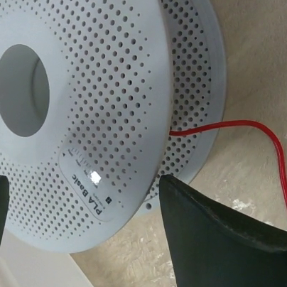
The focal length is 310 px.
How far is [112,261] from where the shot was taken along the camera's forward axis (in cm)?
24.6

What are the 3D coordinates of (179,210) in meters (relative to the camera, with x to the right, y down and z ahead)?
(0.013, 0.026, 0.123)

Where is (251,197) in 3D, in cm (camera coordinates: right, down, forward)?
(5.8, 3.0, 18.2)

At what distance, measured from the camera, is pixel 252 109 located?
175mm

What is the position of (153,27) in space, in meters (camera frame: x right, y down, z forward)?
(0.003, -0.045, 0.122)

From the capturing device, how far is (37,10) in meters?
0.154

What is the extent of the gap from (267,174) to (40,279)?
9.74 inches

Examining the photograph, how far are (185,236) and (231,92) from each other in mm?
93

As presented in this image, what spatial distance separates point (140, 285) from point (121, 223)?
0.113 metres

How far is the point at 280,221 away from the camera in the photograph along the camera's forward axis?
17.6 centimetres

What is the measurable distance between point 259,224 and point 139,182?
5.7 centimetres

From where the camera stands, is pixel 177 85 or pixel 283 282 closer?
pixel 283 282

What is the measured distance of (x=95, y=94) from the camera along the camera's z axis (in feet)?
0.468

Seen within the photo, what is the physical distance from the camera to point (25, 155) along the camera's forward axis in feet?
0.587

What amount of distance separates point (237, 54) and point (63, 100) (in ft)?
0.310

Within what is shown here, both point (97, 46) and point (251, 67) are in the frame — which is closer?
point (97, 46)

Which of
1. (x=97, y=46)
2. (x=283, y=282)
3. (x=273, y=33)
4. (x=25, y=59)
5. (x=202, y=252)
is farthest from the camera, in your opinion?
(x=25, y=59)

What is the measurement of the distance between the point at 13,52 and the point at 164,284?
0.187 meters

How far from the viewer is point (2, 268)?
0.342m

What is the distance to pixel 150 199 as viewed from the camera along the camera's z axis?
0.215m

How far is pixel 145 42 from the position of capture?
0.126 meters

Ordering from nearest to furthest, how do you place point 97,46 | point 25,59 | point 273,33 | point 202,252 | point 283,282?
point 283,282
point 202,252
point 97,46
point 273,33
point 25,59
